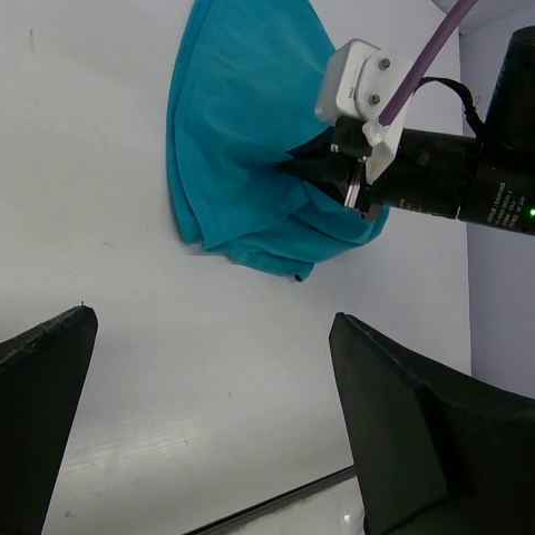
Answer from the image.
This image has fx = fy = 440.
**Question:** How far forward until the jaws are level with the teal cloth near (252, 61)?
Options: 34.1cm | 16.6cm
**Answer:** 34.1cm

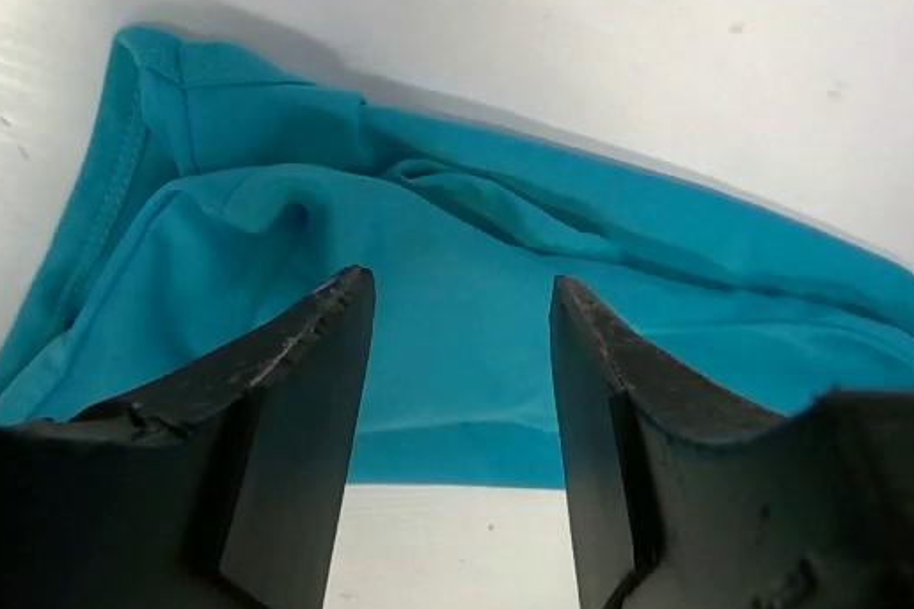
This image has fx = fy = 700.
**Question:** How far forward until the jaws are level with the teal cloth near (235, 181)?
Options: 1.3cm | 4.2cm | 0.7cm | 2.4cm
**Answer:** 4.2cm

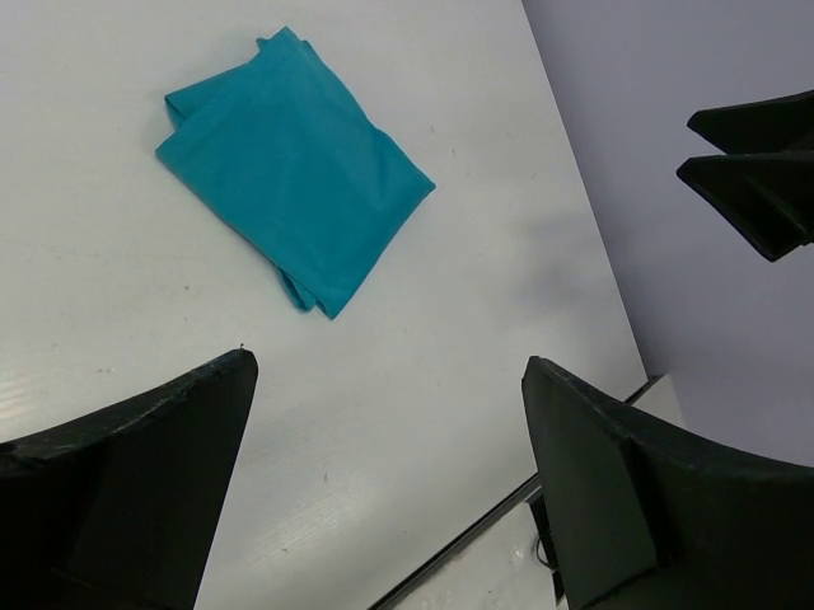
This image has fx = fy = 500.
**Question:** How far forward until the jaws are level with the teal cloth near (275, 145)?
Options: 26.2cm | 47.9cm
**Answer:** 26.2cm

